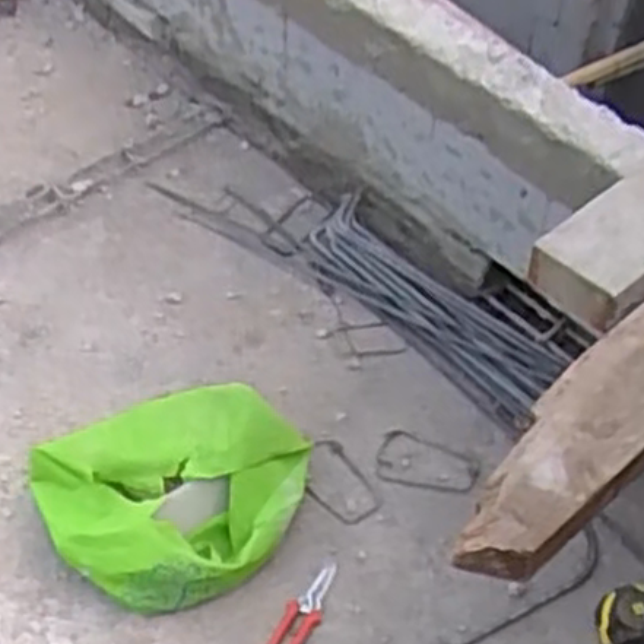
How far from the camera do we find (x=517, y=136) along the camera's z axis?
152.7 centimetres

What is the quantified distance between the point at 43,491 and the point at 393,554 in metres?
0.506

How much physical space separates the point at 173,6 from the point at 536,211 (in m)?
0.924

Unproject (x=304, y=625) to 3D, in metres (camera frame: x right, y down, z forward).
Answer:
(-0.024, 0.420, 1.428)

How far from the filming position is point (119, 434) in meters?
1.493

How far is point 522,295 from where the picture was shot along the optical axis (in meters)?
1.777

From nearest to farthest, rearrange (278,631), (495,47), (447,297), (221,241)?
(278,631)
(495,47)
(447,297)
(221,241)

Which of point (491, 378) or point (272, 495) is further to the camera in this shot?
point (491, 378)

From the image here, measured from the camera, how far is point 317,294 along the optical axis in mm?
1832

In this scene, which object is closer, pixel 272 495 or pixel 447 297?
pixel 272 495

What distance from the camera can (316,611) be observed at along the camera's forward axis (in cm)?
144.1

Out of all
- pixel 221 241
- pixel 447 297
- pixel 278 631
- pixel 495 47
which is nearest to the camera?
pixel 278 631

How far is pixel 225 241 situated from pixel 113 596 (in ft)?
2.463

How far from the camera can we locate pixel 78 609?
1.449 m

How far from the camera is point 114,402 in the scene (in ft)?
5.511

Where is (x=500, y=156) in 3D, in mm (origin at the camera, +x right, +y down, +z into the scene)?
(264, -243, 1581)

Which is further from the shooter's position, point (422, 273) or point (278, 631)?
point (422, 273)

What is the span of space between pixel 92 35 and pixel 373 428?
3.910 ft

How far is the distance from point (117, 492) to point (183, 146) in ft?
2.765

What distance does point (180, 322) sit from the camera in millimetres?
1799

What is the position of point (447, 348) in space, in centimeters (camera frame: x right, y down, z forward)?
(20.8, 4.4, 174.2)

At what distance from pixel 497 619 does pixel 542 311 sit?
0.554 metres

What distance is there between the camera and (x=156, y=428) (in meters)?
1.504
